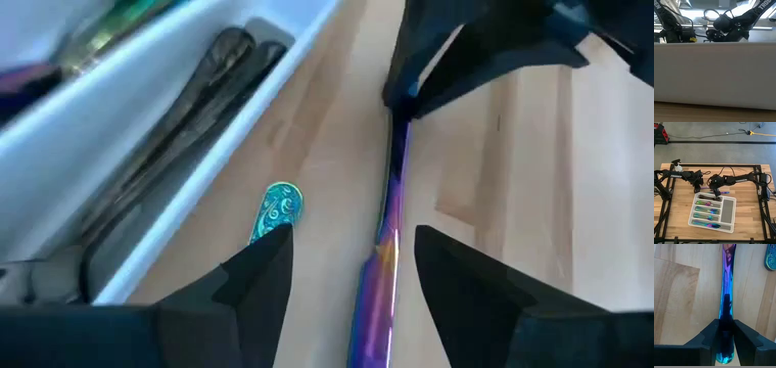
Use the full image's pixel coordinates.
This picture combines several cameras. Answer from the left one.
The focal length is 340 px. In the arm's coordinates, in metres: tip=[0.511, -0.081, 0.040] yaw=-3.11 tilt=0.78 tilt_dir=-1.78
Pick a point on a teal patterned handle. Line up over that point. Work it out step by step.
Teal patterned handle: pixel (273, 213)
Going straight down, the gripper lands at: (324, 265)
Error right in the picture ≈ -0.025 m
Error up in the picture ≈ 0.022 m
Picture right, in the arm's axes = (cos(yaw), sin(yaw)) = (cos(-3.11), sin(-3.11)) = (-1.000, -0.032)
Picture up, in the arm's axes = (-sin(yaw), cos(yaw)) = (0.032, -1.000)
Move = error right * picture right + error up * picture up = -0.025 * (-1.000, -0.032) + 0.022 * (0.032, -1.000) = (0.026, -0.021) m
New position = tip + move = (0.511, -0.081) + (0.026, -0.021) = (0.537, -0.102) m
Distance to move = sqrt(0.026^2 + (-0.021)^2) = 0.033 m
Lined up already (within 0.02 m)? 0.033 >= 0.02, so no
